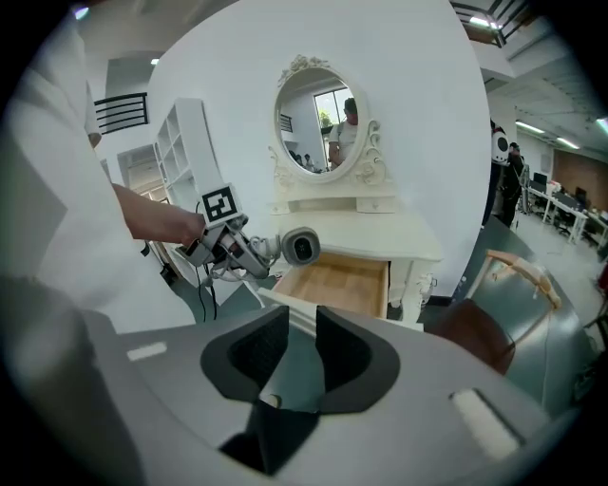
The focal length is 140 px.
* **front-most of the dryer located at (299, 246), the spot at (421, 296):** the dryer located at (299, 246)
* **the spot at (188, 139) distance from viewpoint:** 86 centimetres
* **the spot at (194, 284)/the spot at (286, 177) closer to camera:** the spot at (286, 177)
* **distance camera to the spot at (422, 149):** 49 centimetres
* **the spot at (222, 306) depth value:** 126 centimetres
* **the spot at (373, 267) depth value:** 49 centimetres
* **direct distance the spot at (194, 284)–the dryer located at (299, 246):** 206 centimetres
